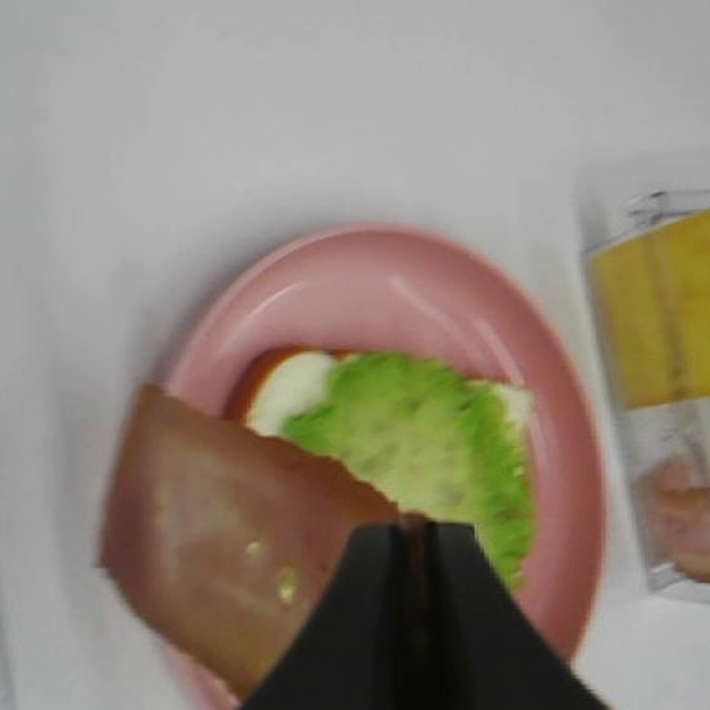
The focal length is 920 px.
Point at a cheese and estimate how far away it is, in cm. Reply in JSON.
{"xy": [684, 327], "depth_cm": 42.1}
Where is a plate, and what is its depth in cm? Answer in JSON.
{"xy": [361, 286], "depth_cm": 37.1}
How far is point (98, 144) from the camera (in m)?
0.327
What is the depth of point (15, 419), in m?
0.296
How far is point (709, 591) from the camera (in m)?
0.429
